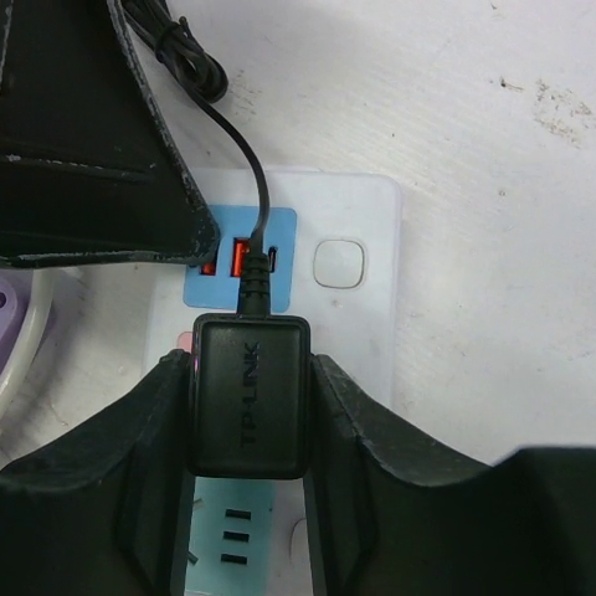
How much is the width of the black adapter located at (250, 375) (millimetres)? Digits only.
Answer: 26
Which is farther from the spot the photo was taken from, the black adapter located at (250, 375) or the white power strip located at (246, 533)?
Answer: white power strip
Find the distance between the black adapter located at (250, 375) and the white power strip located at (246, 533). Answer in millimetres. Digits only.
Answer: 71
